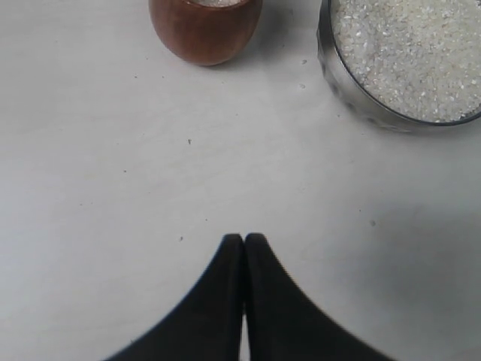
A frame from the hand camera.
sideways and up-down TCP shift to the cup seen at (204, 28): 2.3 centimetres to the left; 6.9 centimetres up
fingertip approach distance the cup seen at (204, 28): 13.8 centimetres
